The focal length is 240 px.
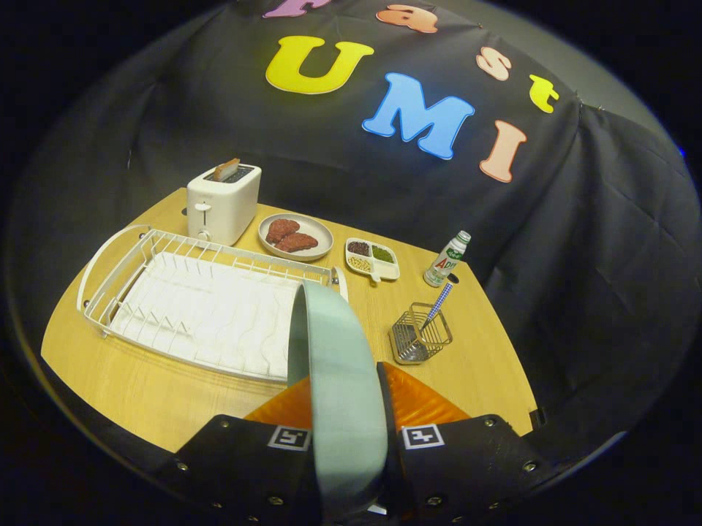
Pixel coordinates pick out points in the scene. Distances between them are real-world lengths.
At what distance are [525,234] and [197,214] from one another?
3.870 ft

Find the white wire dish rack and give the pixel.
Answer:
[194,306]

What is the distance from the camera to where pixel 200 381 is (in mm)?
252

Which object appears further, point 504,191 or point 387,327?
point 504,191

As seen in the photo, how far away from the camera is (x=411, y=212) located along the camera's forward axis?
0.861 meters

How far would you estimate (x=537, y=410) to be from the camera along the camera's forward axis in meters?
0.323

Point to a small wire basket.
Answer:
(421, 337)

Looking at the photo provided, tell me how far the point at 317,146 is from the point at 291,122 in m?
0.133

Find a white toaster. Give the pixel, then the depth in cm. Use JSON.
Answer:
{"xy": [223, 203], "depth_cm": 41.9}

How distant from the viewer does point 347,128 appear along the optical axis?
25.90 inches

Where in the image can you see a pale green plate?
[340,380]

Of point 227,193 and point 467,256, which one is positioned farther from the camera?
point 467,256

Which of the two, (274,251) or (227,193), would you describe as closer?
(227,193)

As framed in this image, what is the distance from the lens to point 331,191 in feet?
2.586

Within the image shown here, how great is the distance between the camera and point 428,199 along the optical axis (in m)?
0.833

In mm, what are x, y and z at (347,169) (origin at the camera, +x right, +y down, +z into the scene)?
(-14, -359, 749)

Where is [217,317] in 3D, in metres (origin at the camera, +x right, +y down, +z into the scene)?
(-0.232, 0.105, 0.360)

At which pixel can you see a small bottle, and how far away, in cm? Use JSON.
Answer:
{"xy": [446, 259], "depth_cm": 59.6}

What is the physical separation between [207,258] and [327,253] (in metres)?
0.309

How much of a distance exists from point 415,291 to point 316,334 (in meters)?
0.547

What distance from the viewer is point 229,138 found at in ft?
1.983

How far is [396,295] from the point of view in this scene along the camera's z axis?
22.32 inches

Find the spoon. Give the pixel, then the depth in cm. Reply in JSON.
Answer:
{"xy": [440, 298], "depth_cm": 40.6}
